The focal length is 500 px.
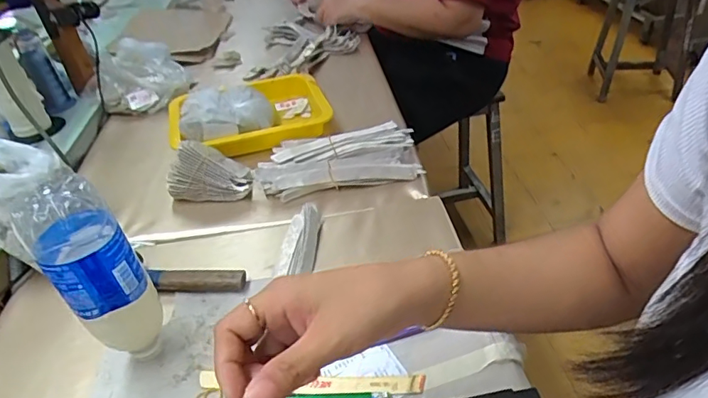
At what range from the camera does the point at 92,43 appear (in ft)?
2.96

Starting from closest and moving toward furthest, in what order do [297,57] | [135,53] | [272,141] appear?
[272,141] → [135,53] → [297,57]

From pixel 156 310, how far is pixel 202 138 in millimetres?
341

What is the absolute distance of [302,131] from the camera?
2.527 ft

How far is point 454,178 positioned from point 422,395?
156.3 cm

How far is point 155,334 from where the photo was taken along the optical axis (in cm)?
47.7

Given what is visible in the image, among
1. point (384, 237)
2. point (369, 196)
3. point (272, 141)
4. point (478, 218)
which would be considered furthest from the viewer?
point (478, 218)

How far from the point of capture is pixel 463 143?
1.71 meters

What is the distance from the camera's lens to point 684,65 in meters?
2.05

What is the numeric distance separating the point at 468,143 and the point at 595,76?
3.963 ft

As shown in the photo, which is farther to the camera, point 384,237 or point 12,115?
point 12,115

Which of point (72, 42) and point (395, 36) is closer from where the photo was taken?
point (72, 42)

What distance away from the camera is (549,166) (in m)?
1.84

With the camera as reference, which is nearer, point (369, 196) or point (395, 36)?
point (369, 196)

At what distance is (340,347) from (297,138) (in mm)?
530

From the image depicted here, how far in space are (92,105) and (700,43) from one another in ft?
7.44

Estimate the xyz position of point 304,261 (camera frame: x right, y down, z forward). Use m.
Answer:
(-0.055, 0.070, 0.563)

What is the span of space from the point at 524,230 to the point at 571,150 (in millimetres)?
498

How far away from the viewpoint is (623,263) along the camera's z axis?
368 millimetres

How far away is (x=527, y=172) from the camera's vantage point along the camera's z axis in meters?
1.79

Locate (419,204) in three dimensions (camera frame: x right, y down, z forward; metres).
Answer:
(0.085, 0.007, 0.652)

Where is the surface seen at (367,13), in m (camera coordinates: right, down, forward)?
(0.030, -0.419, 1.133)

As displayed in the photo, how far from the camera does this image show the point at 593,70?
8.278 feet
